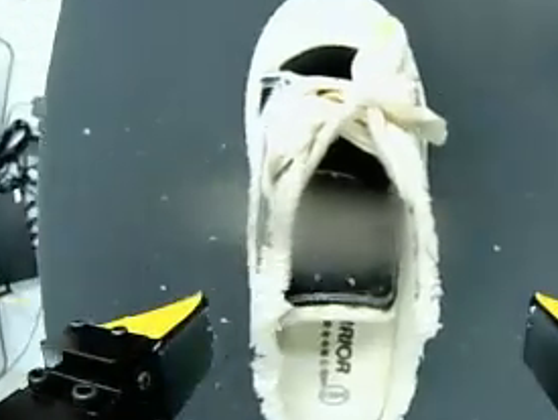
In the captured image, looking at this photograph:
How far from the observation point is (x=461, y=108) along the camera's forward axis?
9.78 inches

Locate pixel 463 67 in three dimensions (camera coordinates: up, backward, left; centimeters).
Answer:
(9.2, -24.8, -11.8)

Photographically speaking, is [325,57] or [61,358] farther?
[325,57]

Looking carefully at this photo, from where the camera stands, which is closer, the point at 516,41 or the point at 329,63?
the point at 329,63

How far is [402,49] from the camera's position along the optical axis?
0.18 meters

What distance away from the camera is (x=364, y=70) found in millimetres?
171

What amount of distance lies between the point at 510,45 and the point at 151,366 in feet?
0.94

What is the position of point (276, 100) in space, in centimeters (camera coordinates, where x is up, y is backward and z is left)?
(4.6, -17.9, 0.2)

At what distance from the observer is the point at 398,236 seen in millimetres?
182

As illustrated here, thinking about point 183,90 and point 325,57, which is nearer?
point 325,57

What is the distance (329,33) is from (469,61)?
11.8 cm

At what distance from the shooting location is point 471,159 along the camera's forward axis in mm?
250

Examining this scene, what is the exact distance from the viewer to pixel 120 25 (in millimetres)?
242

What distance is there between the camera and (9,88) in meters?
0.91

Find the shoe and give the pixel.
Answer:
(341, 285)

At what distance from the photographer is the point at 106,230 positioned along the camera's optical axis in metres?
0.24

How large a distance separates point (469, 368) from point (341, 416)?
9.8 cm

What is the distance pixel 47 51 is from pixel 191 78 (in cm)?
94.2
